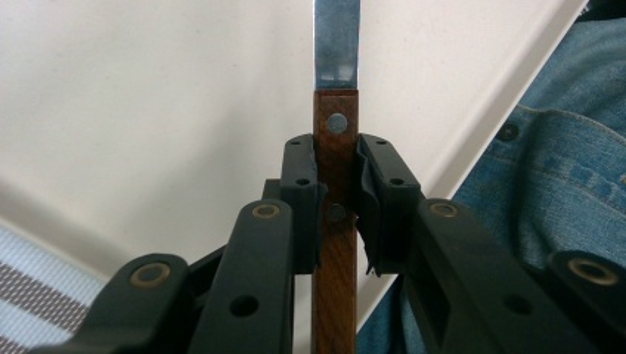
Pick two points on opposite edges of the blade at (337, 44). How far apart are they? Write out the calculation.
Actual size ≈ 1.3 cm
Opposite edges: (315, 44), (358, 44)
Apparent size = 358 − 315 = 43 px
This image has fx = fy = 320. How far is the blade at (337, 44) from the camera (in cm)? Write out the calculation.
Distance from the camera = focal length × actual size ÷ apparent size = 320 × 1.3 ÷ 43 = 9.7 cm
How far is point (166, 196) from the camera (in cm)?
12.8
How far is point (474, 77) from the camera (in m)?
0.17
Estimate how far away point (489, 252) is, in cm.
6.2
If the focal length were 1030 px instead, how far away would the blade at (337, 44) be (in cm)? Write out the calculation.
Distance from the camera = focal length × actual size ÷ apparent size = 1030 × 1.3 ÷ 43 = 31.1 cm
